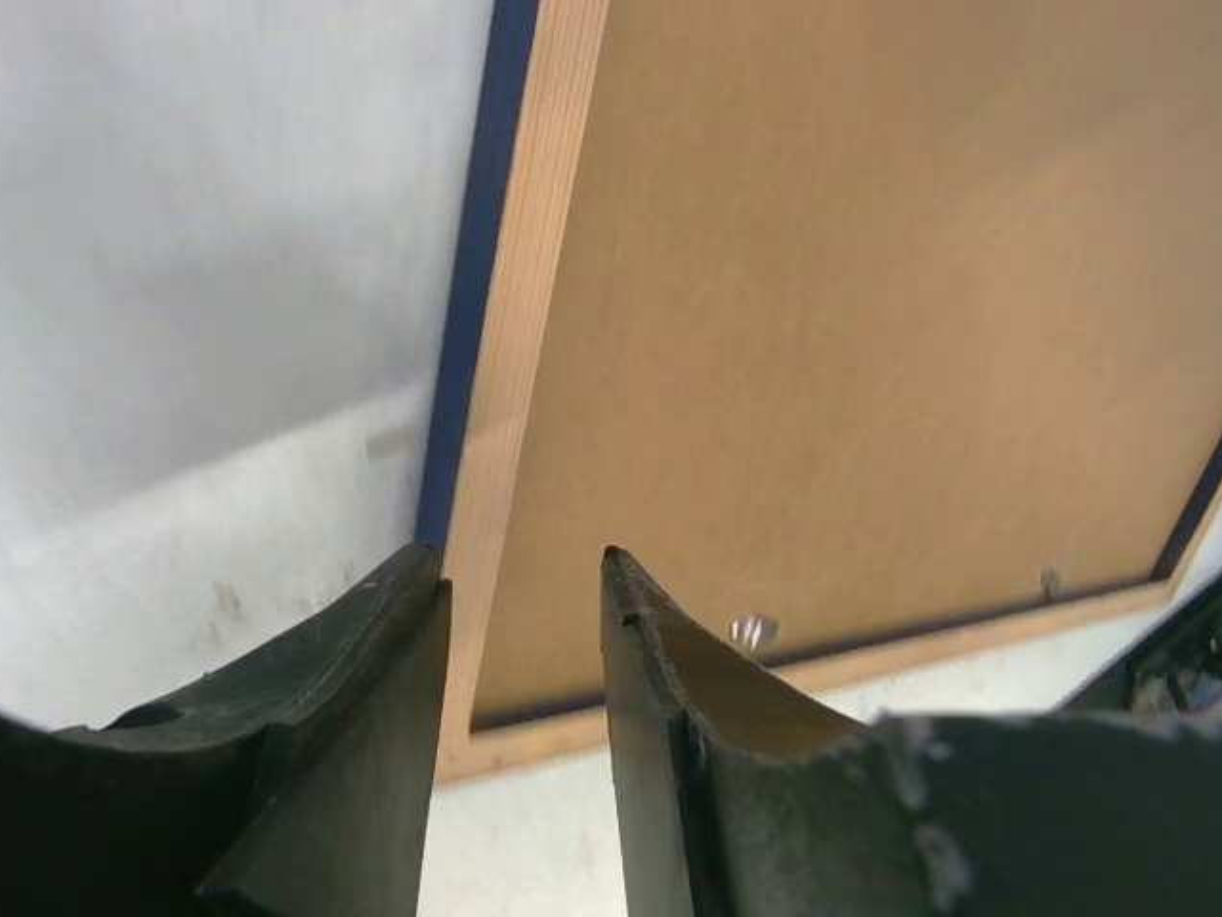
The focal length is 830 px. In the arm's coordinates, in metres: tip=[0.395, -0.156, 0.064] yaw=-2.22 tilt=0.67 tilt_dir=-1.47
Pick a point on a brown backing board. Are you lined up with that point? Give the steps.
Brown backing board: pixel (948, 228)
Where the gripper would land, going straight down: (406, 450)
Gap right in the image ~ 0.178 m
Gap up in the image ~ 0.037 m
Image right, in the arm's axes = (cos(yaw), sin(yaw)) = (cos(-2.22), sin(-2.22)) = (-0.605, -0.797)
Image up, in the arm's axes = (-sin(yaw), cos(yaw)) = (0.797, -0.605)
Move = gap right * image right + gap up * image up = 0.178 * (-0.605, -0.797) + 0.037 * (0.797, -0.605) = (-0.078, -0.164) m
Target = tip + move = (0.395, -0.156) + (-0.078, -0.164) = (0.317, -0.320) m
Length of the move = sqrt((-0.078)**2 + (-0.164)**2) = 0.182 m
Lined up (within 0.02 m)? 0.182 >= 0.02, so no
